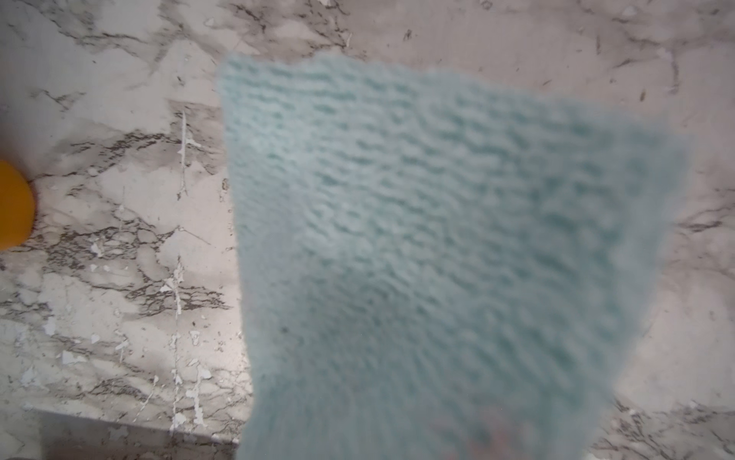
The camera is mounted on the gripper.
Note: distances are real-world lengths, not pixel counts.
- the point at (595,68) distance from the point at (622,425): 21.1 centimetres
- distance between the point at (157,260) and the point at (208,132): 8.3 centimetres
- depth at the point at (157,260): 16.5 centimetres
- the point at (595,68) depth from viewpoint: 14.3 centimetres
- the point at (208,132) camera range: 15.5 centimetres
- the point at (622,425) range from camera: 17.0 centimetres
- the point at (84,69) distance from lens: 15.2 centimetres
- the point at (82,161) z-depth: 15.9 centimetres
